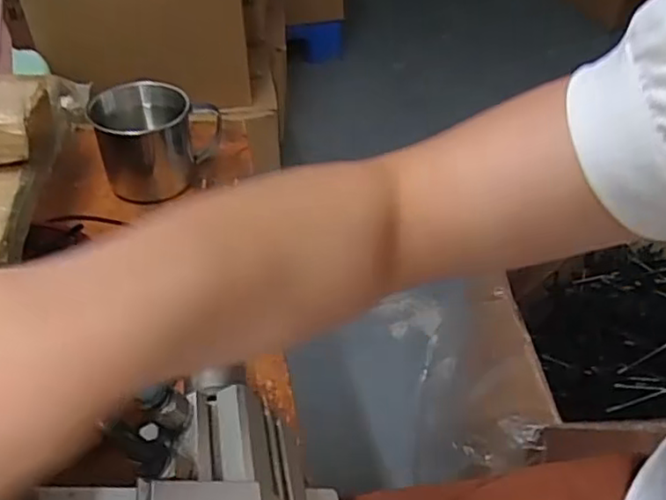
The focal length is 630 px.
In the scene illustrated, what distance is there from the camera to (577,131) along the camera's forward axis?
23.3 centimetres

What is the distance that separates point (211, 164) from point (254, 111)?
991 millimetres

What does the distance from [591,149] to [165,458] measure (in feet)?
0.617

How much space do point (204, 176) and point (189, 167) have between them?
0.049ft

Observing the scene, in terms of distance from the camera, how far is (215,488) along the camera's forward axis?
0.714 ft

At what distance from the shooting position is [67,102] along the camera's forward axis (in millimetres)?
335

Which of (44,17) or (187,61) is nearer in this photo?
(44,17)

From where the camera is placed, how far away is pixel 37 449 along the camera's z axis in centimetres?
12.7

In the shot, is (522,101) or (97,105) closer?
(522,101)

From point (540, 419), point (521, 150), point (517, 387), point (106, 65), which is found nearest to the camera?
point (521, 150)

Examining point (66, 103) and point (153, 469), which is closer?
point (153, 469)

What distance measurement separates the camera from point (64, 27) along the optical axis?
1.285 m

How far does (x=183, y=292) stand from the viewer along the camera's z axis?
0.562 feet

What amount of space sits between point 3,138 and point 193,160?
255 millimetres

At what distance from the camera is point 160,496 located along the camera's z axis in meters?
0.210

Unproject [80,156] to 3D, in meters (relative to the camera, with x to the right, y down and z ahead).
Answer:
(-0.208, -0.077, 0.522)

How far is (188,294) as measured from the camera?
172 millimetres

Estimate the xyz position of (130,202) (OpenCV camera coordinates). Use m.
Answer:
(-0.160, -0.037, 0.501)

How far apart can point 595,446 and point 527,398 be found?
0.299 feet

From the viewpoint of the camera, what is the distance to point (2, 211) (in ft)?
0.837

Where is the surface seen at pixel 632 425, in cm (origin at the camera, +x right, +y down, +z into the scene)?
(31.2, 18.3, 66.1)

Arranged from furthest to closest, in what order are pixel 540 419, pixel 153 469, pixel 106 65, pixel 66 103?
1. pixel 106 65
2. pixel 540 419
3. pixel 66 103
4. pixel 153 469

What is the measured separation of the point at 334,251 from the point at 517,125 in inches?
3.60
